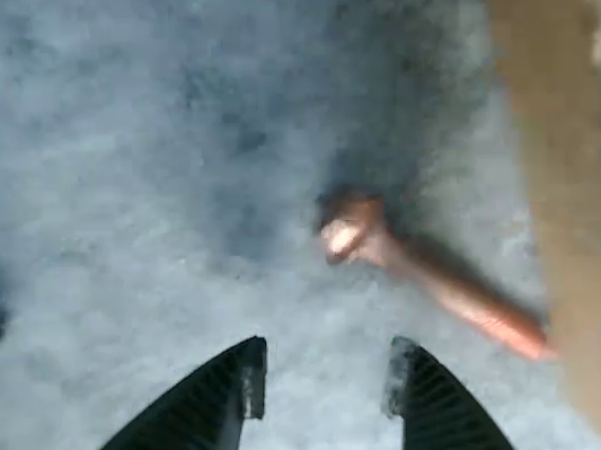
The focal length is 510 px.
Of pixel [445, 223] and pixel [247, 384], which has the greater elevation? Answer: Pixel [247, 384]
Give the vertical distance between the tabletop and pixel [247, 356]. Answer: 0.029 m
